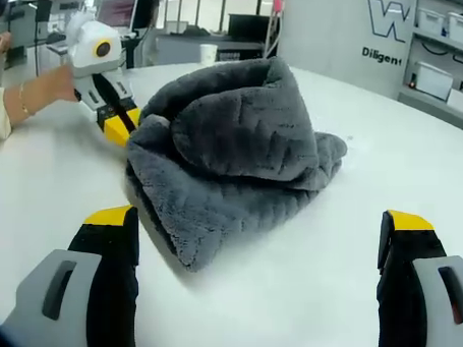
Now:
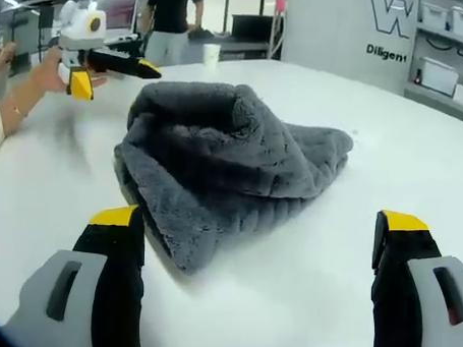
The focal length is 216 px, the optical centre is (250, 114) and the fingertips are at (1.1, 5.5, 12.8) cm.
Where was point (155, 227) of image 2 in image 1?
[161, 227]
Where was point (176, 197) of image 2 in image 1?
[183, 200]
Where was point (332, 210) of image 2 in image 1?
[329, 212]
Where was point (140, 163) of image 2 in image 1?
[146, 164]
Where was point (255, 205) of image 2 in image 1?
[257, 206]
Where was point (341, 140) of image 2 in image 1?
[335, 146]
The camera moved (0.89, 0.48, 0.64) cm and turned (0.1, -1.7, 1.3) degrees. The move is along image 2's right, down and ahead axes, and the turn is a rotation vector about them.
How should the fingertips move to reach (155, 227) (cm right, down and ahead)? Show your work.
Match in image 1: (161, 227)
Lens distortion: too large to triangulate
Estimated depth ≈ 15.0 cm
Right of the camera ≈ -8.0 cm
Down from the camera ≈ 9.5 cm
Offset = (right, down, depth) − fingertips = (-8.0, 9.5, 15.0) − (1.1, 5.5, 12.8) = (-9.1, 4.0, 2.2) cm
If I closed now, would that point be between the fingertips? no
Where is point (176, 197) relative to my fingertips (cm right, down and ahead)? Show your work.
Match in image 1: (183, 200)
Lens distortion: large, but it mostly cancels out here
Without the rotation = (183, 200) rotated by (-0.1, 1.7, -1.3) degrees = (192, 201)
Shift in x = 192 − 176 = 16 px
Pixels from centre = 192 − 250 = -58 px
Depth = (focal length × move right − pixels from centre × move ahead) / shift = (216 × 0.89 − (-58) × 0.64) / 16 = (192.24 − (-37.12)) / 16 = 229.36 / 16 = 14.3 cm
Right of the camera ≈ -5.4 cm
Down from the camera ≈ 6.1 cm
Offset = (right, down, depth) − fingertips = (-5.4, 6.1, 14.3) − (1.1, 5.5, 12.8) = (-6.5, 0.6, 1.5) cm
If I closed now, would that point be between the fingertips? no
